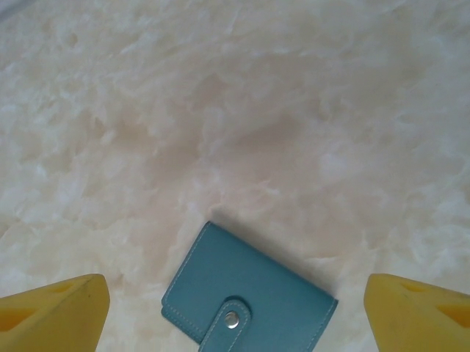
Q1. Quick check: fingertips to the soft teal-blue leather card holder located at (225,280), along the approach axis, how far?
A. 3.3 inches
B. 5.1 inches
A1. A

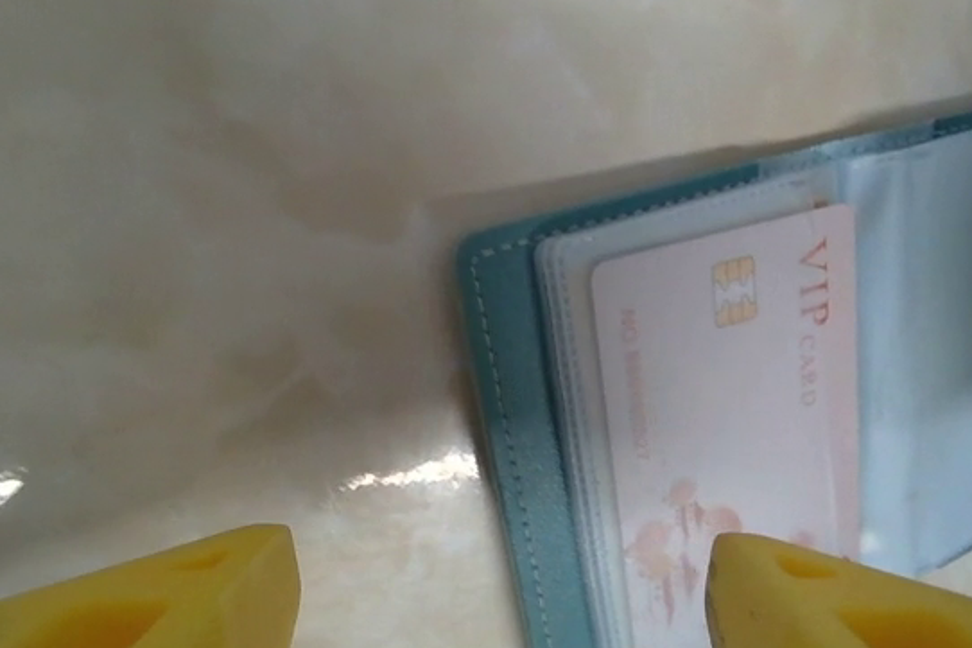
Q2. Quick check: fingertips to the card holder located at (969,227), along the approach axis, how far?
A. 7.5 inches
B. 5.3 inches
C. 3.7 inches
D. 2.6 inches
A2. D

